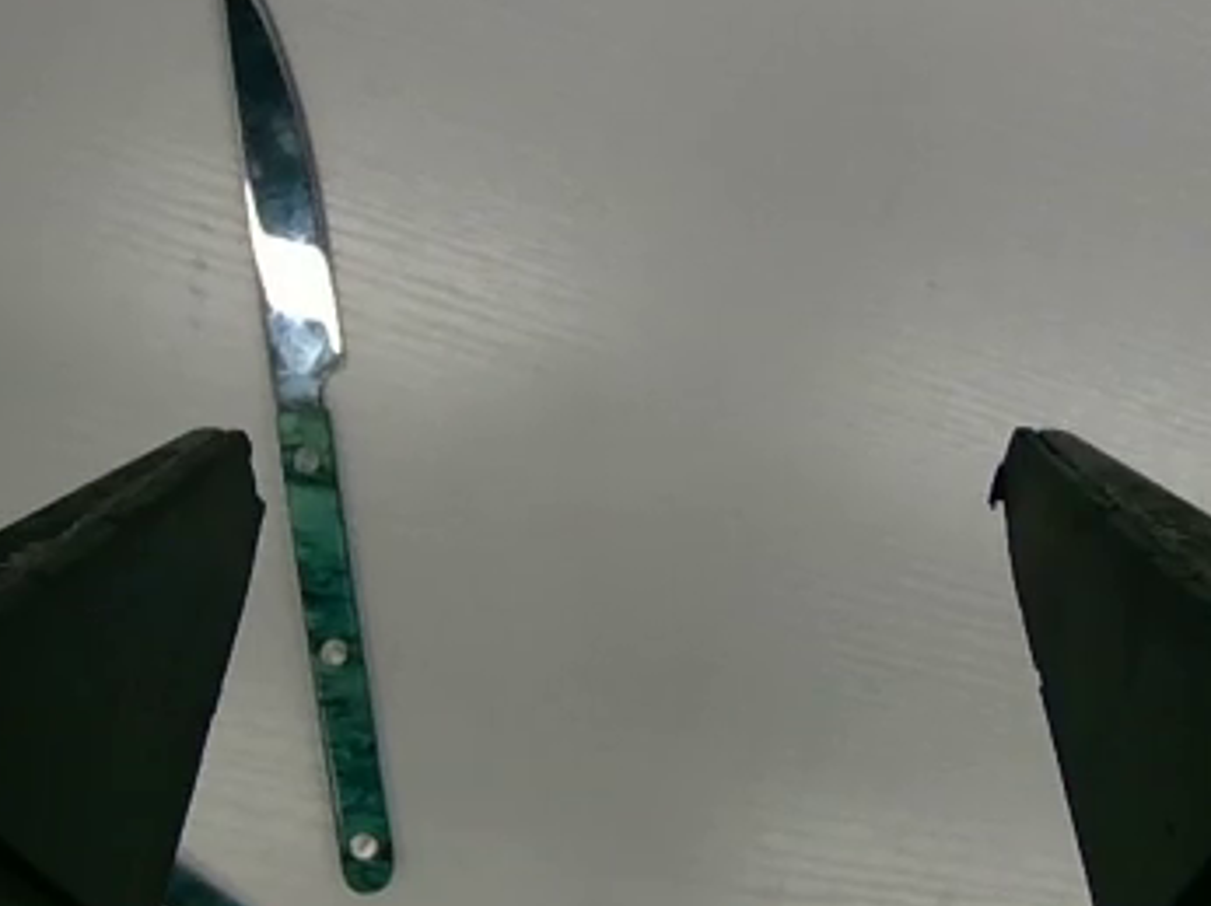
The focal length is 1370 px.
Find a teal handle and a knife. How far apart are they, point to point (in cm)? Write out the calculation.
Teal handle: pixel (302, 425), depth ~ 32.9 cm
Knife: pixel (278, 155), depth ~ 33.3 cm
Offset in the image plane ~ 6.6 cm
Depth offset = 33.3 - 32.9 = 0.4 cm
Straight-line distance = sqrt(offset in the image plane**2 + depth offset**2) = sqrt(6.6**2 + 0.4**2) = 6.6 cm
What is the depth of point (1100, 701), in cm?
11.8
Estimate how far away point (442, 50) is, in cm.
34.1
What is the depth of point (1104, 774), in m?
0.118
